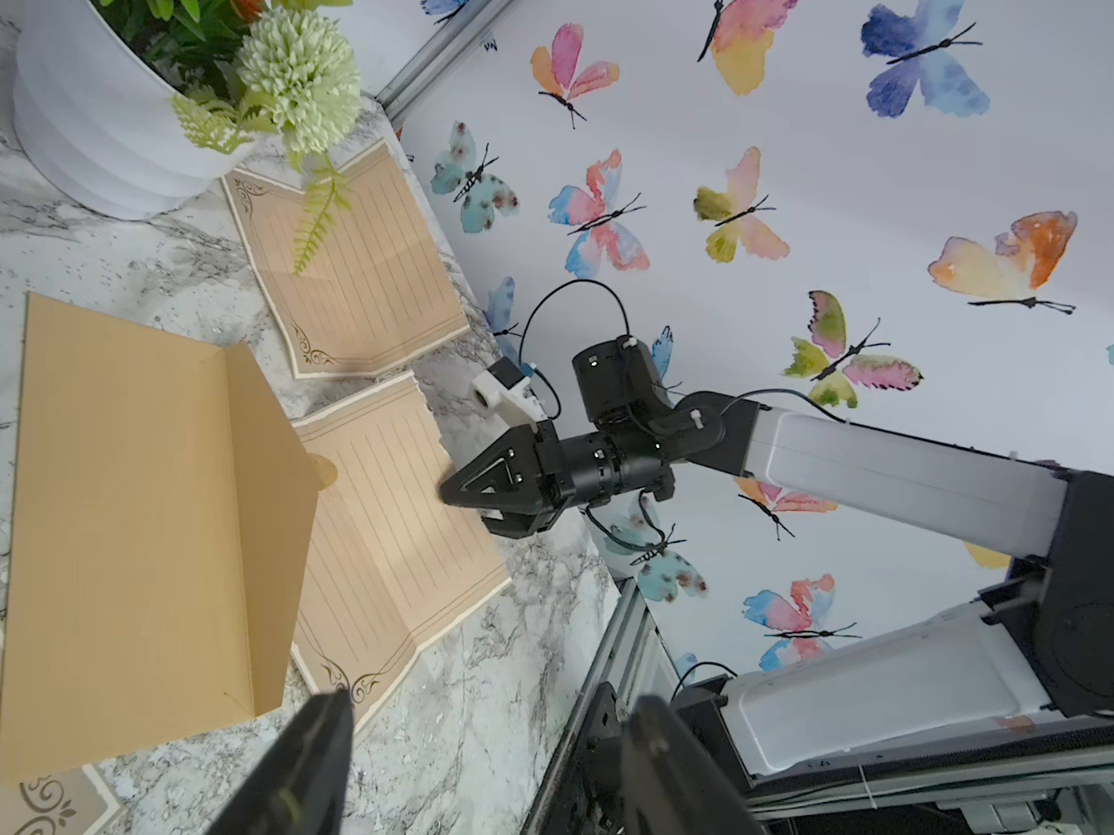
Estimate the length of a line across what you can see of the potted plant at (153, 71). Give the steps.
True span ~ 18.3 cm
Endpoints: (16, 71), (356, 71)
Apparent span = 356 - 16 = 340 px
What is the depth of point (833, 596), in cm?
70.1
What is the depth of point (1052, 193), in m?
0.55
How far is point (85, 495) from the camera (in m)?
0.28
